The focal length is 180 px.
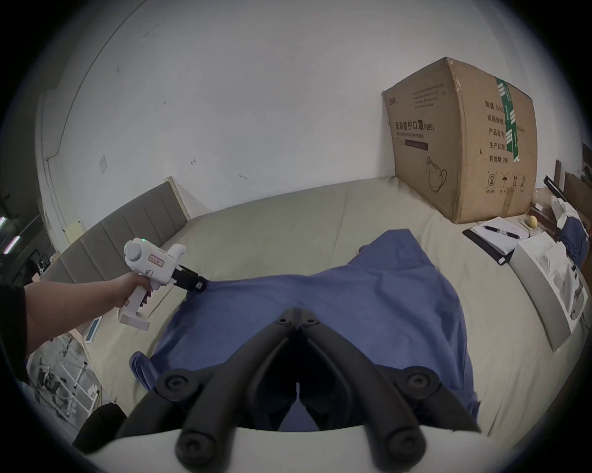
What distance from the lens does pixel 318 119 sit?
813mm

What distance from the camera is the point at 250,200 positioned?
1143 millimetres

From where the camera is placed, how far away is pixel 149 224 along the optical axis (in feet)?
2.861

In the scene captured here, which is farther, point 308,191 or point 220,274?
point 308,191

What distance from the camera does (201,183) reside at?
1107 mm

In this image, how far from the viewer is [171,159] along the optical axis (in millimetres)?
1021

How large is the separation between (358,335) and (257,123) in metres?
1.068

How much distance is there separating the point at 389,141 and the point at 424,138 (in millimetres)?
387

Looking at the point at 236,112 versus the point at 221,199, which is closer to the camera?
the point at 236,112

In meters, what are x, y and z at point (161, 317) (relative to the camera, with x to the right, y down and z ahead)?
(-0.384, 0.229, 0.370)

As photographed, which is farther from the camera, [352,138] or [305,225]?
[352,138]

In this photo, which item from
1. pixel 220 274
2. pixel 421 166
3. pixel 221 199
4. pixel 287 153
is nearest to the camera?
pixel 220 274

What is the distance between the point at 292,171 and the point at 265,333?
1.018 m

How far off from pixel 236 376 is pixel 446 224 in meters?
0.609

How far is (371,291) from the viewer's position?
0.945ft

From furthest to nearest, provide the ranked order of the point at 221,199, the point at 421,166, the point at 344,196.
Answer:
the point at 221,199, the point at 344,196, the point at 421,166

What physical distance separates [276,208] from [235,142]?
524mm

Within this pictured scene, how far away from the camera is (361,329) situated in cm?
23.3

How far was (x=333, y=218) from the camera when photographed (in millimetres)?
603

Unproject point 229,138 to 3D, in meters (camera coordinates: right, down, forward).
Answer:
(-0.407, -0.605, 0.924)

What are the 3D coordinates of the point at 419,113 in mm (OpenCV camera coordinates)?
(459, -458, 436)

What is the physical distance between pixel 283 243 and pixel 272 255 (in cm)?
6.4

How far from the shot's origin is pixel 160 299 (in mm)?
439
